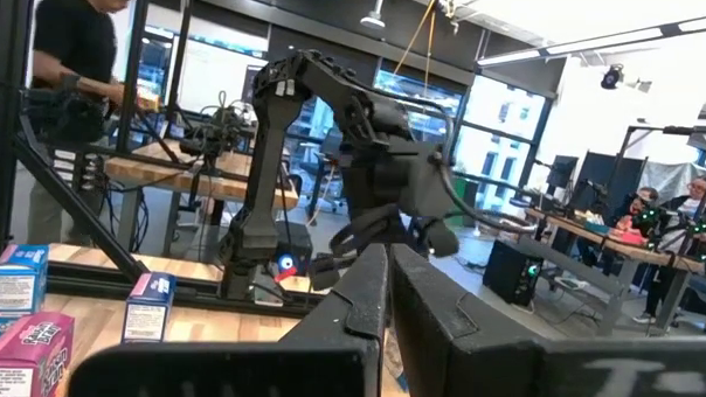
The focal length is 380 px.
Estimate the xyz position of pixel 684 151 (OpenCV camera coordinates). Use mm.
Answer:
(2925, -417, 3275)

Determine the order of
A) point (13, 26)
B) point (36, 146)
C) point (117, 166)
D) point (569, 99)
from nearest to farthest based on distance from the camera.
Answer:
point (13, 26) < point (36, 146) < point (117, 166) < point (569, 99)

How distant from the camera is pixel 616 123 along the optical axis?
13.461 feet

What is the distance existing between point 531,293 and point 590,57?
2.956 m

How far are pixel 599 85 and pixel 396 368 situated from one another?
194.56 inches

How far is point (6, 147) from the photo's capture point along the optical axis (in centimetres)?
53.0

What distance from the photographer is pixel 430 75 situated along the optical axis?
4.415 m

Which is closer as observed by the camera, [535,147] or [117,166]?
[117,166]

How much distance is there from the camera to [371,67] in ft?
13.780

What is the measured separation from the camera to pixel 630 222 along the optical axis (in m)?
3.021

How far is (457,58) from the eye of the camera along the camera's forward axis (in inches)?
174.20

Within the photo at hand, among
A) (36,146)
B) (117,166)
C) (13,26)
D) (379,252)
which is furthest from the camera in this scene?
(117,166)

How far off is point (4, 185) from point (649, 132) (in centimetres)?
430.1

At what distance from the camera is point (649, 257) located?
102.98 inches

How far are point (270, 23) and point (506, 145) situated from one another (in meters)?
3.088

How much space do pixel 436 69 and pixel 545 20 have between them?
1187 millimetres

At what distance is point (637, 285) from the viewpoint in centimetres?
311.2

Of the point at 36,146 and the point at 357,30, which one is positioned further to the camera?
the point at 357,30

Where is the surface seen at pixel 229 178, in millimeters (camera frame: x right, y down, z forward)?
(-534, -89, 1662)

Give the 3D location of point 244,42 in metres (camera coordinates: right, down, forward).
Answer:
(-1.097, -1.585, 3.879)

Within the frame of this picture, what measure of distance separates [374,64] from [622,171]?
266.4cm

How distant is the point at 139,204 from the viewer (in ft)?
5.396

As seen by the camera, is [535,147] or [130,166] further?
[535,147]
